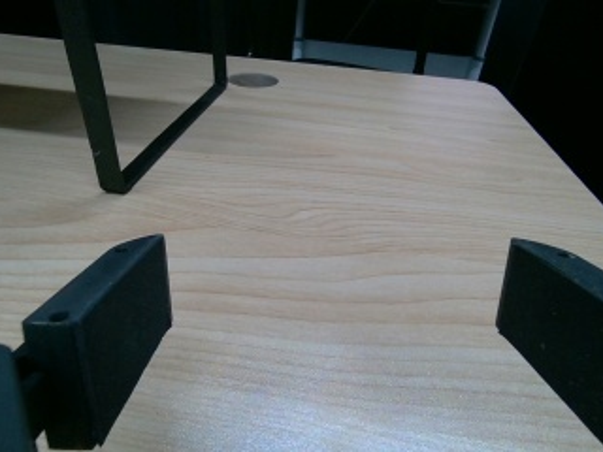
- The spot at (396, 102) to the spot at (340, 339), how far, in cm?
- 22.0cm
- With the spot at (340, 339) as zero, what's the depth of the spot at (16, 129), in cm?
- 9.4cm
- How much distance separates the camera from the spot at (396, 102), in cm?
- 29.2cm
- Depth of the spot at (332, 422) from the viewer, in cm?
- 9.6cm
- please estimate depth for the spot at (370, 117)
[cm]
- 26.5cm
